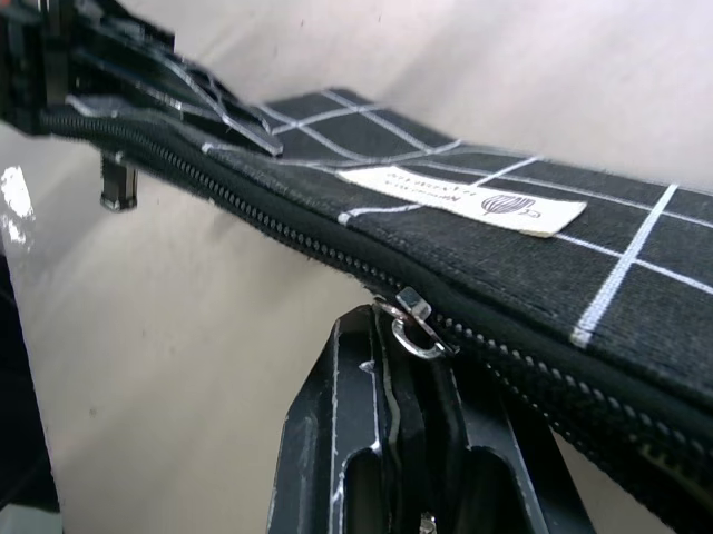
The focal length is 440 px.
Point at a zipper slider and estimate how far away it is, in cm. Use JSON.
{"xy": [414, 310], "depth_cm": 6.7}
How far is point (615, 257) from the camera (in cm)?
7.5
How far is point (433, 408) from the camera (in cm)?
6.4
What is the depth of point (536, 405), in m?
0.061
